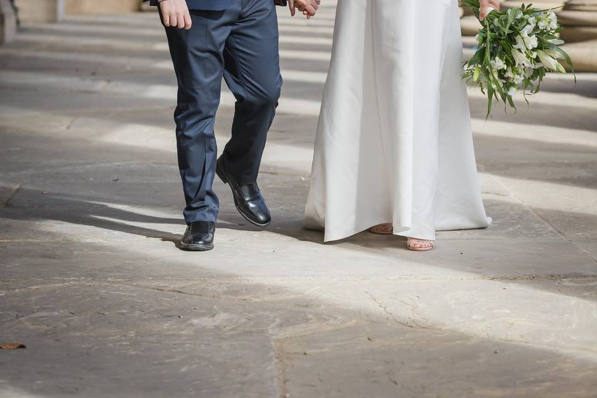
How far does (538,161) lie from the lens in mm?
6051

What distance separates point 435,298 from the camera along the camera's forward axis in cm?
338

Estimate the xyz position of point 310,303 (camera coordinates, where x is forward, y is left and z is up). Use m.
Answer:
(3.31, -0.04, -0.37)

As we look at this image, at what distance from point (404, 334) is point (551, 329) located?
488mm

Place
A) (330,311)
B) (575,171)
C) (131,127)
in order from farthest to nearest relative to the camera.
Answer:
(131,127)
(575,171)
(330,311)

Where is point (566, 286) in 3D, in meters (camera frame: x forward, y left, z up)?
(3.51, -1.00, -0.32)

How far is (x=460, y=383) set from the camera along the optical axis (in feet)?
8.67

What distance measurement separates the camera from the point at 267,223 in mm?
4352

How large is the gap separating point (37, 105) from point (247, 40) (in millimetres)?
4759

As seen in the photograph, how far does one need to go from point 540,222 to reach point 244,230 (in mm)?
1418

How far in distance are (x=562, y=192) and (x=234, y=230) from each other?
75.8 inches

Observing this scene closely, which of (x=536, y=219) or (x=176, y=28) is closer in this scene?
(x=176, y=28)

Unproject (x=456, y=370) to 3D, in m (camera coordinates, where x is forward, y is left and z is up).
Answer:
(2.73, -0.46, -0.50)

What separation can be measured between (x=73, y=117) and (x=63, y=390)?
5348 mm

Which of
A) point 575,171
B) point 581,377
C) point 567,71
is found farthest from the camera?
point 567,71

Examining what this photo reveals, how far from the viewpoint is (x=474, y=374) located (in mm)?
2701

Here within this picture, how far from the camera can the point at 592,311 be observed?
128 inches

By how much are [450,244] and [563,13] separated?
7.69 meters

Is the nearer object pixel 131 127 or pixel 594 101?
pixel 131 127

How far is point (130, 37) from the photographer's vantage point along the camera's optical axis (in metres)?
15.0

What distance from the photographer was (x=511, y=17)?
13.0ft

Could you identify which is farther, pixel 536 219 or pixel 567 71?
pixel 567 71

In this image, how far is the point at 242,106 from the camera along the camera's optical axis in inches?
162
